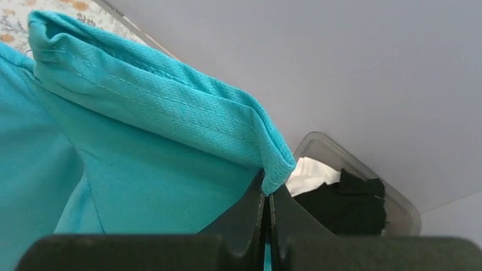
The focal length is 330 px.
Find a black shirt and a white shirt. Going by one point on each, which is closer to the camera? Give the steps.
Black shirt: at (351, 202), depth: about 61.9 cm
White shirt: at (312, 175), depth: about 69.1 cm
Comparison: 61.9 < 69.1
Closer: black shirt
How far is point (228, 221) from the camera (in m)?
0.089
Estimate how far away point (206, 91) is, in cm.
14.7
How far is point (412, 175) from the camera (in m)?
0.657
